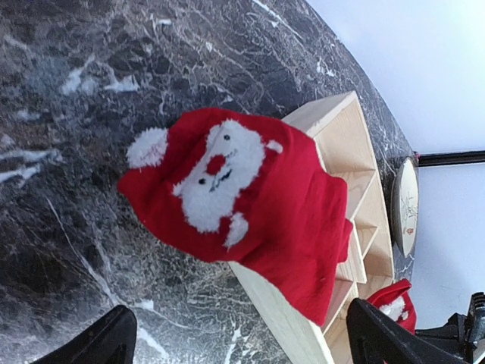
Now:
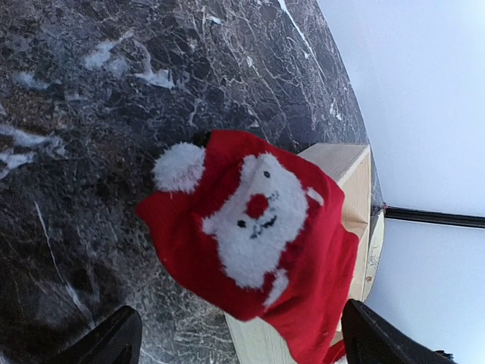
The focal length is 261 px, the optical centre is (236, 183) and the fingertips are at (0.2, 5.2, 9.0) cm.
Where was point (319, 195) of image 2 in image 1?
[279, 145]
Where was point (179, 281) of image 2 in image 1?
[161, 239]
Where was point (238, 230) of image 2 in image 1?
[198, 187]
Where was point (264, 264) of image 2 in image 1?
[220, 210]
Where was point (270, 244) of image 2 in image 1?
[225, 193]
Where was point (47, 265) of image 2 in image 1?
[64, 245]
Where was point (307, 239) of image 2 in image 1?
[264, 184]
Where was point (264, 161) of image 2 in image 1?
[225, 127]
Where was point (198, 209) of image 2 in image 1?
[170, 178]
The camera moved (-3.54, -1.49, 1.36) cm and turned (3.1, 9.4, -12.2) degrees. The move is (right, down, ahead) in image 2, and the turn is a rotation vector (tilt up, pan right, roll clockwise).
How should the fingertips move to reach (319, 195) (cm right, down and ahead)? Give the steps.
Match in image 1: (279, 145)
Lens distortion: small
Corrected for the turn = (279, 145) rotated by (-3.1, -9.4, 12.2) degrees = (241, 165)
Disparity in x = 241 - 319 = -78 px
Pixels from centre = 241 - 236 = 5 px
Depth = (focal length × move right - pixels from centre × move ahead) / disparity = (261 × (-3.54) - 5 × 1.36) / (-78) = (-923.94 - 6.8) / (-78) = -930.74 / (-78) = 11.9 cm
Right of the camera = (x - centre x) × depth / focal length = (319 - 236) × 11.9 / 261 = 3.8 cm
Down from the camera = (y - centre y) × depth / focal length = (195 - 183) × 11.9 / 261 = 0.5 cm
Offset = (right, down, depth) - fingertips = (3.8, 0.5, 11.9) - (0.2, 5.2, 9.0) = (3.6, -4.7, 2.9) cm
Between the fingers? no
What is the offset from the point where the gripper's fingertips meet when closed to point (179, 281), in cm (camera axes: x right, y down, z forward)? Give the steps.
Match in image 1: (161, 239)
Lens distortion: small
Corrected for the turn = (161, 239) rotated by (-3.1, -9.4, 12.2) degrees = (98, 235)
Disparity in x = 98 - 179 = -81 px
Pixels from centre = 98 - 236 = -138 px
Depth = (focal length × move right - pixels from centre × move ahead) / disparity = (261 × (-3.54) - (-138) × 1.36) / (-81) = (-923.94 - (-187.68)) / (-81) = -736.26 / (-81) = 9.1 cm
Right of the camera ≈ -2.1 cm
Down from the camera ≈ 3.7 cm
Offset = (right, down, depth) - fingertips = (-2.1, 3.7, 9.1) - (0.2, 5.2, 9.0) = (-2.3, -1.5, 0.1) cm
Between the fingers? maybe
